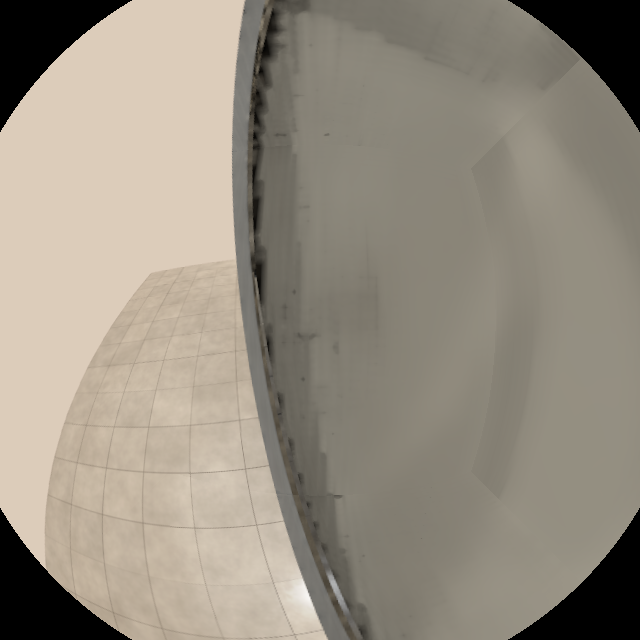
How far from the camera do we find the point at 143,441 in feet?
2.88

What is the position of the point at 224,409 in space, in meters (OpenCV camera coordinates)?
(-0.567, 0.531, 1.172)

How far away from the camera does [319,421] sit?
0.23 metres

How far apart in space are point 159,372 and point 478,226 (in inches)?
71.43

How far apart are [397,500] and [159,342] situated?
2.06 metres

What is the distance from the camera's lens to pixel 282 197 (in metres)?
0.28

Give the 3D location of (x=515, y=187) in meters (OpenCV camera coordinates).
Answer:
(0.040, -0.027, 0.027)

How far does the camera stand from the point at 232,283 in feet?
8.24

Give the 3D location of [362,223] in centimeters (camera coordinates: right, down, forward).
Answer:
(1.9, -4.3, 9.2)

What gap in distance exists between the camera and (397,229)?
0.229 ft

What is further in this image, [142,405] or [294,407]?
[142,405]

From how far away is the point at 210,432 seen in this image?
40.66 inches

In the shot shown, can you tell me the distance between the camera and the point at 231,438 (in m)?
1.03

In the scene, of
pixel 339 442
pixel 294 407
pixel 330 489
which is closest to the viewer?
pixel 339 442

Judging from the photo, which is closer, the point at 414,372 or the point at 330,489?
the point at 414,372

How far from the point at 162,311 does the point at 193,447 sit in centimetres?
161.5

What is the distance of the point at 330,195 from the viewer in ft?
0.40

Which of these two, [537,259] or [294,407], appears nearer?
[537,259]

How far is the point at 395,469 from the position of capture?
8.6 cm

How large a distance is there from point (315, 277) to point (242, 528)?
1113 millimetres

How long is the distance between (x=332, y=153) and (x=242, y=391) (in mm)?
1401

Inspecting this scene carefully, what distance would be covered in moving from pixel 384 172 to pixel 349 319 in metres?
0.08

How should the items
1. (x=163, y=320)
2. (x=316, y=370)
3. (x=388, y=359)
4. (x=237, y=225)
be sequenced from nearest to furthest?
(x=237, y=225) → (x=388, y=359) → (x=316, y=370) → (x=163, y=320)
